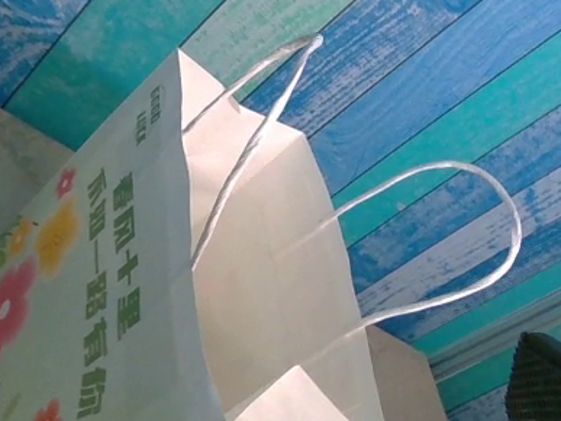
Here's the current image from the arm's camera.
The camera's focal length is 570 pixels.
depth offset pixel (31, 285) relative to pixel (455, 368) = -0.705m
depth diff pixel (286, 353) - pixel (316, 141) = -0.366m
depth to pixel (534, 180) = 0.769m
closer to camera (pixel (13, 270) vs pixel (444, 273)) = pixel (13, 270)
